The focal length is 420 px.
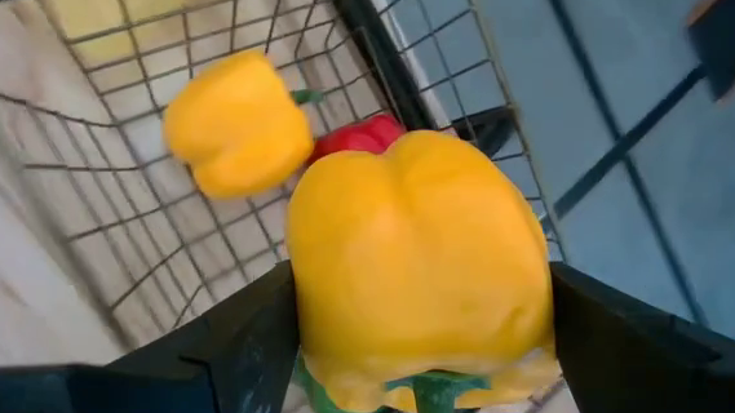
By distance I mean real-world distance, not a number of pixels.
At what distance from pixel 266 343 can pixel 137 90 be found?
0.251 m

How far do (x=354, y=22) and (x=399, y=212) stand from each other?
27.6 centimetres

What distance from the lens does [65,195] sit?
0.834 ft

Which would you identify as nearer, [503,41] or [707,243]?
[503,41]

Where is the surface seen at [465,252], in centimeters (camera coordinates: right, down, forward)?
(2.1, 1.0, 8.8)

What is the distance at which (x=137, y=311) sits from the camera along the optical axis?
0.268 meters

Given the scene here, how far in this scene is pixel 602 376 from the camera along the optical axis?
0.254 ft

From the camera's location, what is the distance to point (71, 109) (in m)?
0.257

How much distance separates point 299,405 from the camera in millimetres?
308

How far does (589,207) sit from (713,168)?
3.444 feet

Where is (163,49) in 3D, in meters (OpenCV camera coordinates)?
(-0.133, -0.103, 0.278)

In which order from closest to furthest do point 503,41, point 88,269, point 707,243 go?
point 88,269 < point 503,41 < point 707,243

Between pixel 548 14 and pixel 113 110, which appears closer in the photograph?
pixel 113 110

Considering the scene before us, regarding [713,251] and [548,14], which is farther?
[713,251]

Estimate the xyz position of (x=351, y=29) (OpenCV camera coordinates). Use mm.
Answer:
(-12, -139, 329)

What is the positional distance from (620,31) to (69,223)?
7.223 ft

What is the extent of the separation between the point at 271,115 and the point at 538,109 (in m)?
1.553

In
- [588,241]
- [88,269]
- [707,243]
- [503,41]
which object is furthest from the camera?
[707,243]

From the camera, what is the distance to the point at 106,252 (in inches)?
10.33

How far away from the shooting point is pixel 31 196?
248 millimetres

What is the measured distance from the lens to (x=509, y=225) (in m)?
0.090

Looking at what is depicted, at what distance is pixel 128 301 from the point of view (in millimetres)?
266

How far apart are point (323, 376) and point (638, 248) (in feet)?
7.052
